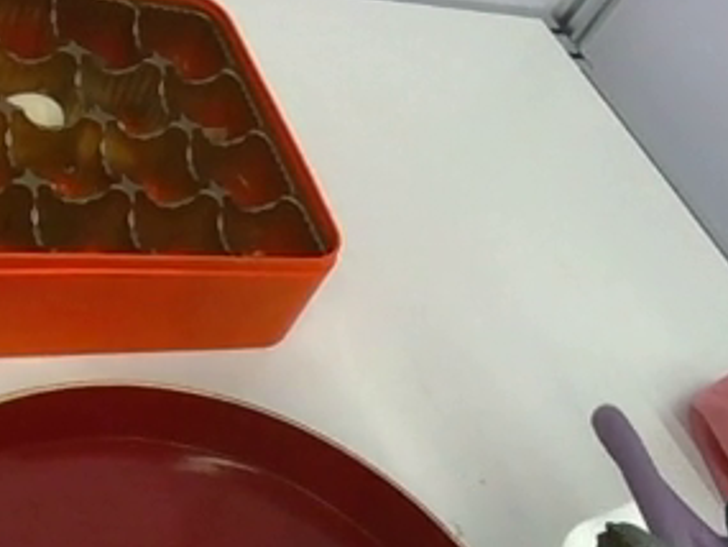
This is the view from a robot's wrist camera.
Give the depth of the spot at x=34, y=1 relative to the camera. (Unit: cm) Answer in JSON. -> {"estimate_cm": 52.7}
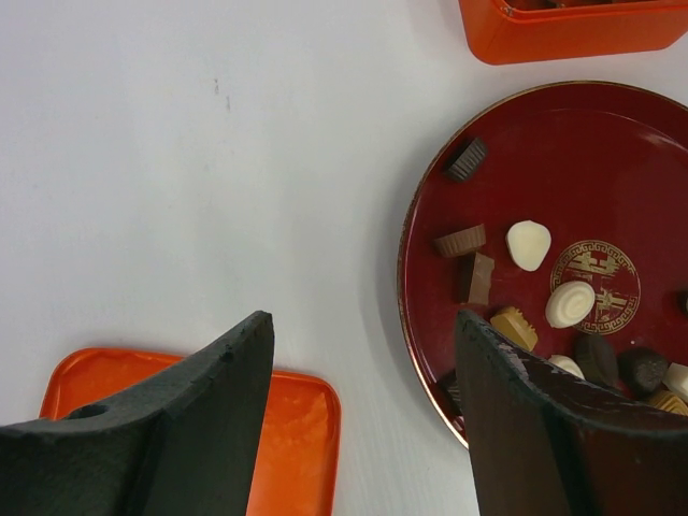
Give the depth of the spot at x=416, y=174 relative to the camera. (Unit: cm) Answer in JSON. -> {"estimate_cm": 34.2}
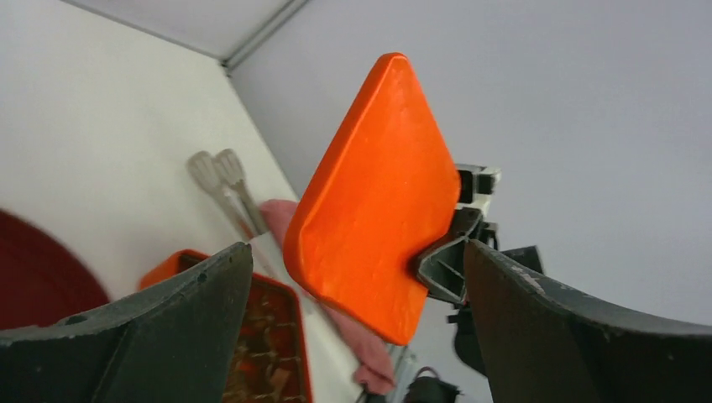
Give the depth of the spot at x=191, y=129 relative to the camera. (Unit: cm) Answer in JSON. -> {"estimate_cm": 57.5}
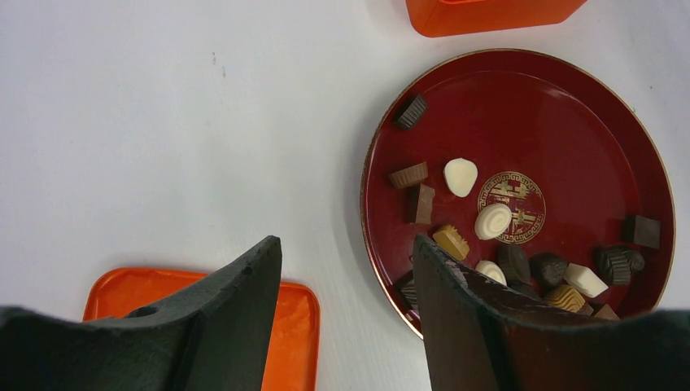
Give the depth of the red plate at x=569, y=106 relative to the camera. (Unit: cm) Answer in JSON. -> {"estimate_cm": 36.2}
